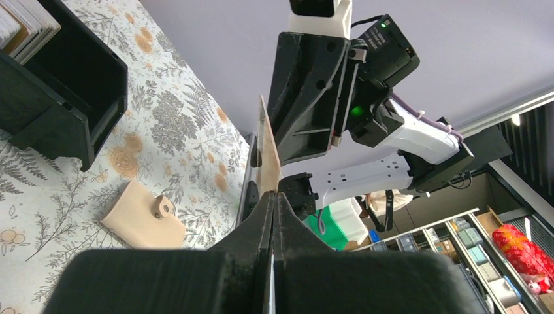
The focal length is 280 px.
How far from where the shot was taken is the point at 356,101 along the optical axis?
35.4 centimetres

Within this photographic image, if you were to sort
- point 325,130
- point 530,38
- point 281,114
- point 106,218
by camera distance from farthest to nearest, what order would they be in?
point 530,38
point 106,218
point 325,130
point 281,114

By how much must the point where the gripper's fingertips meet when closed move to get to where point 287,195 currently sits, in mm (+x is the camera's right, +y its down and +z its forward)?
(20, 51, 397)

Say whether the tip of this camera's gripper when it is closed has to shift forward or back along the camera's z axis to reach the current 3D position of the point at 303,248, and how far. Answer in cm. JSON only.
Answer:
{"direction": "back", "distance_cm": 7.4}

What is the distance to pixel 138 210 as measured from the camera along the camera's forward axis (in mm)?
339

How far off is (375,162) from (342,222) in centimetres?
43.8

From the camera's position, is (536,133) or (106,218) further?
(536,133)

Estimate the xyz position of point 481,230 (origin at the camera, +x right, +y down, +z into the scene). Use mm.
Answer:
(2690, 934, 3674)

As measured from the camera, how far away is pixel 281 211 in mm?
109

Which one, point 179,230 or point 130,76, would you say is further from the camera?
point 130,76

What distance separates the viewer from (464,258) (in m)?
3.571

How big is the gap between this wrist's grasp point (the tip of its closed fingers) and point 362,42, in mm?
222

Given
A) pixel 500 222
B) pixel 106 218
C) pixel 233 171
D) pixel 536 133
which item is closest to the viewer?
pixel 106 218

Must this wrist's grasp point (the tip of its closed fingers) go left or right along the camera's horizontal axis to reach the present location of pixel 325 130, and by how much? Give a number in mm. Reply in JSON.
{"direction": "right", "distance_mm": 44}

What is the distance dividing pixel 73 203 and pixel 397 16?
28.67 inches

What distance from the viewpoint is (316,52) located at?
24.3 cm

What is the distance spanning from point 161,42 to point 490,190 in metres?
4.744

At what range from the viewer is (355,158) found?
0.903m

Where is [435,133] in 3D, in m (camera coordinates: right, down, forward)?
(0.256, -0.042, 0.454)

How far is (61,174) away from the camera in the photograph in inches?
11.45

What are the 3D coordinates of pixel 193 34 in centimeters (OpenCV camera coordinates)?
(-21.0, -31.0, 69.1)

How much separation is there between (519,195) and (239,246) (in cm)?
468.0

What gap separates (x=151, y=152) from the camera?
0.429 meters

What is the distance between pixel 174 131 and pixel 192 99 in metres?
0.138

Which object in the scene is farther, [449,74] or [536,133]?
[536,133]

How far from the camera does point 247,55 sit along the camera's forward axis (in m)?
0.721

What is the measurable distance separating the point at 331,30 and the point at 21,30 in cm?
25.8
